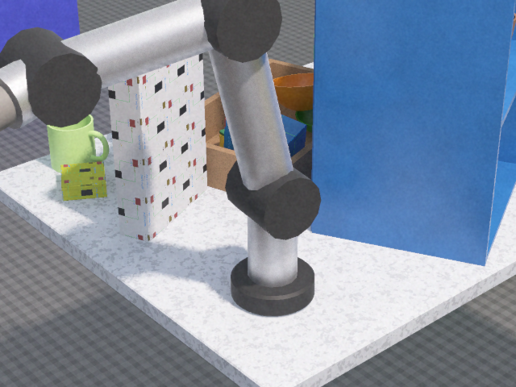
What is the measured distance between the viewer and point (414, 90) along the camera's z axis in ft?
5.114

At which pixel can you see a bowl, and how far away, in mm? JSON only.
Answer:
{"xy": [295, 94], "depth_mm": 1989}

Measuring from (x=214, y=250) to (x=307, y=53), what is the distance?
285.8 centimetres

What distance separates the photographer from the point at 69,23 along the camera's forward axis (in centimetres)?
426.5

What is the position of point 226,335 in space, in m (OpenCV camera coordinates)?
(-0.043, 0.195, 1.508)

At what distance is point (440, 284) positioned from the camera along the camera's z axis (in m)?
1.612

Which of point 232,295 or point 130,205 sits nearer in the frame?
point 232,295

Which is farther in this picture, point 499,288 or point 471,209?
point 499,288

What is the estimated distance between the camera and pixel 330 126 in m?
1.636

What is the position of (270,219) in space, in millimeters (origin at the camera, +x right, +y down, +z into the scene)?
(17, 35, 1462)

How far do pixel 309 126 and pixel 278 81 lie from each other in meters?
0.132

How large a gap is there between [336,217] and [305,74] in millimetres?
468

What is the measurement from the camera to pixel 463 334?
9.267 ft

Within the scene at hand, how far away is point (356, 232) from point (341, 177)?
0.096 m

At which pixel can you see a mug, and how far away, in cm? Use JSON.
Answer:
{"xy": [75, 143], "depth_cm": 188.8}

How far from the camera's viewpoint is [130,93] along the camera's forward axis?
1.599m

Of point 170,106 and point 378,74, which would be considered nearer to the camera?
point 378,74

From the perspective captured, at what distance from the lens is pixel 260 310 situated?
1539 mm

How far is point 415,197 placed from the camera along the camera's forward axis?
163.9 cm
